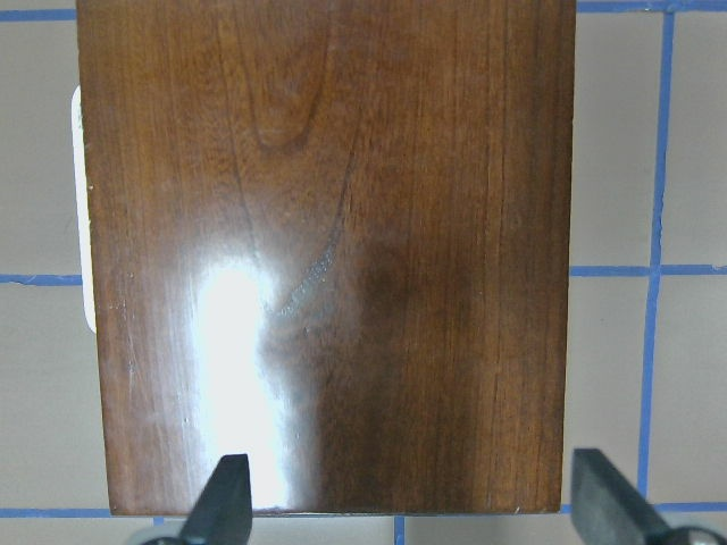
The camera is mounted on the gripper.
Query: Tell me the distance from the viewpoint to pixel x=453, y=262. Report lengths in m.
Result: 0.286 m
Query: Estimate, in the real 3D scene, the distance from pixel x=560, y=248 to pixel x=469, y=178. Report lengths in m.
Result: 0.062 m
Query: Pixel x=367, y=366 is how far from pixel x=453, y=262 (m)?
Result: 0.074 m
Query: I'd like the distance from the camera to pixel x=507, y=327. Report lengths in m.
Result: 0.290 m
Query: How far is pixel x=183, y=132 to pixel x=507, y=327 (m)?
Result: 0.204 m
